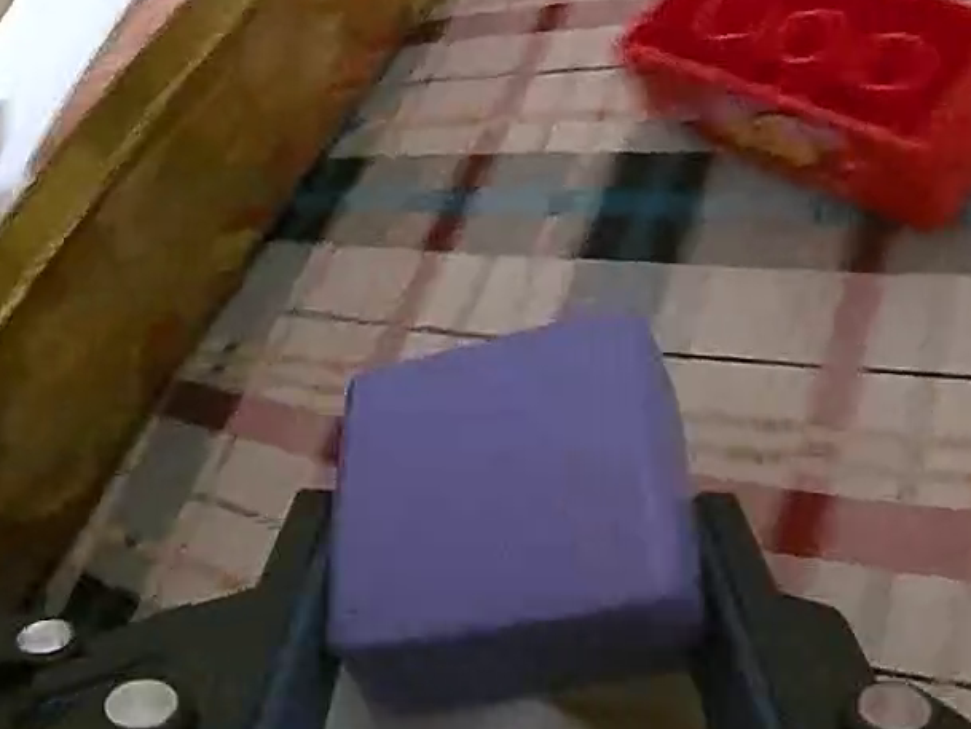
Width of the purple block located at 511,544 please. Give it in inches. 1.5
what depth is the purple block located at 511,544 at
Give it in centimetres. 9.7
